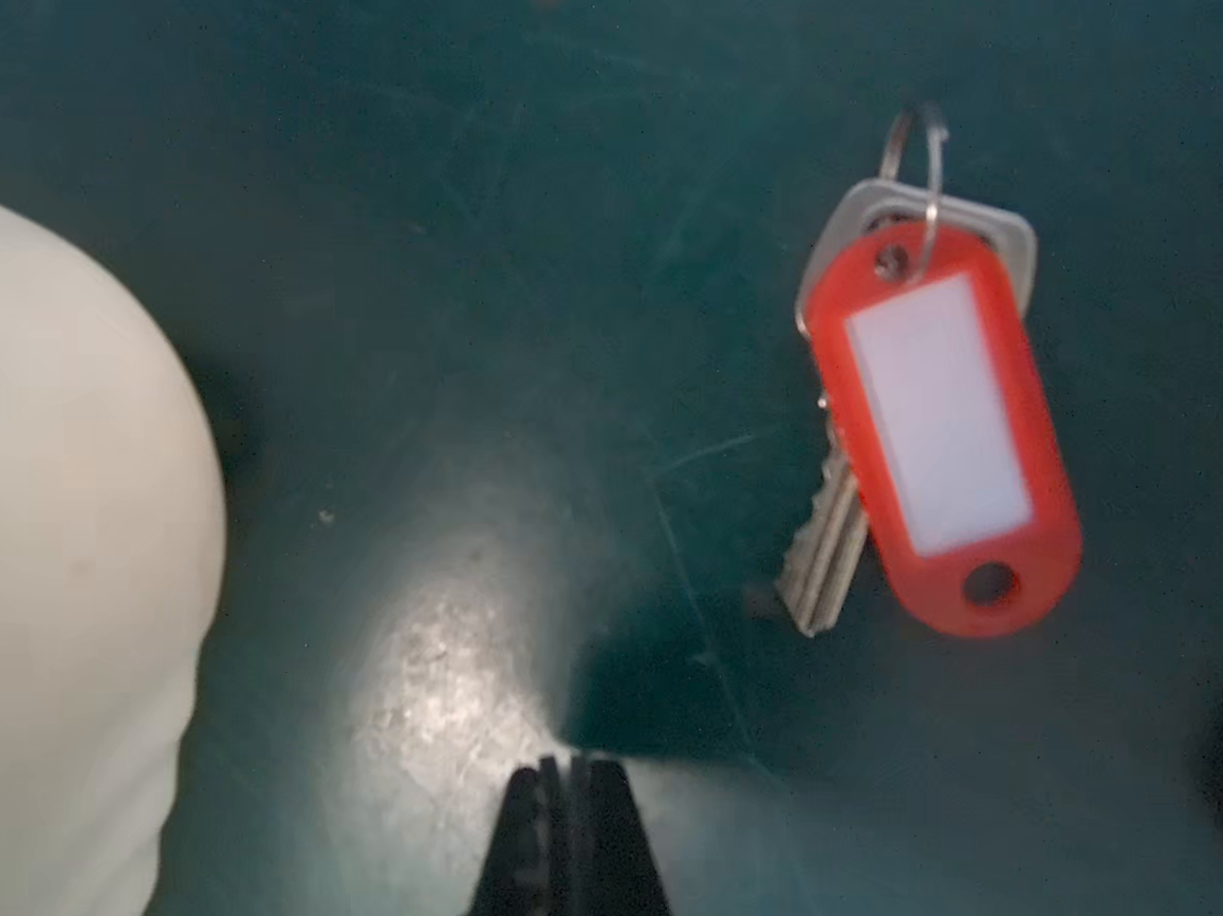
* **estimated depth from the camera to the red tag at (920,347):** 81 millimeters
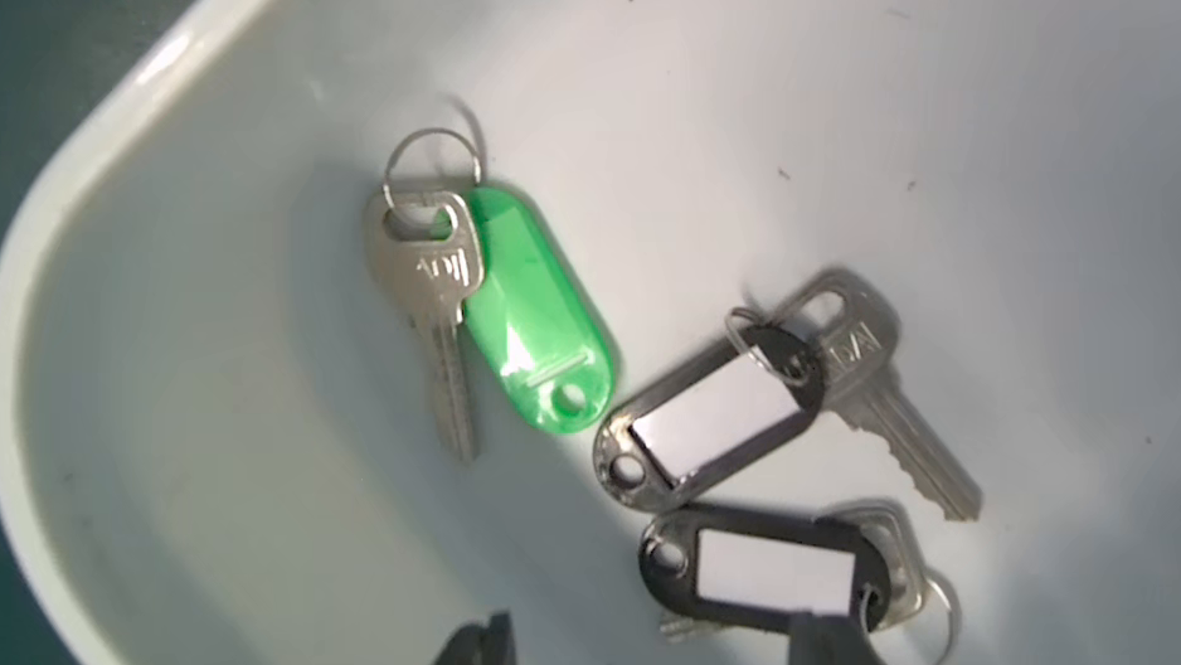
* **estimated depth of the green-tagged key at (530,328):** 161 millimeters
